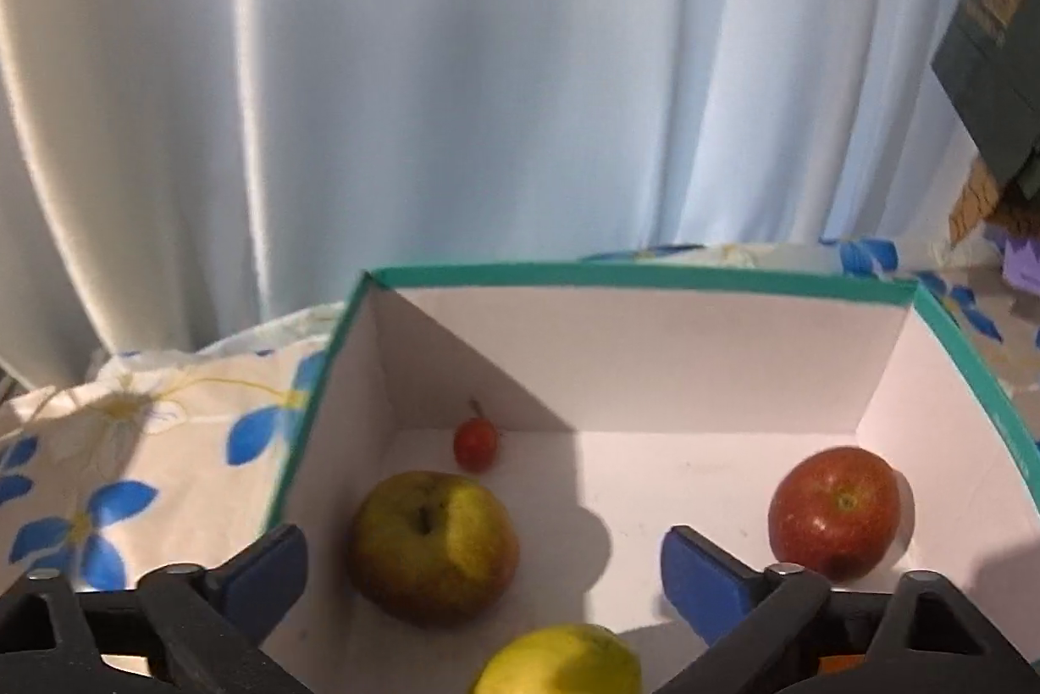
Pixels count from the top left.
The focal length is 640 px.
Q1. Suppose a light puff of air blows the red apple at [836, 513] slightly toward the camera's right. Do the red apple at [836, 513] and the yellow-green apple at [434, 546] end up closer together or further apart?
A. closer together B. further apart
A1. B

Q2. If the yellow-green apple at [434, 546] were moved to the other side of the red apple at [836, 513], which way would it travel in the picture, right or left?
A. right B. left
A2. A

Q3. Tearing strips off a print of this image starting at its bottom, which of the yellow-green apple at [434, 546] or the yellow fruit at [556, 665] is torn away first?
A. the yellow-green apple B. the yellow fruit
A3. B

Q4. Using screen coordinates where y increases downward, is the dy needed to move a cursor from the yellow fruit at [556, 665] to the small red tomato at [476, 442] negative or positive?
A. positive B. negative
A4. B

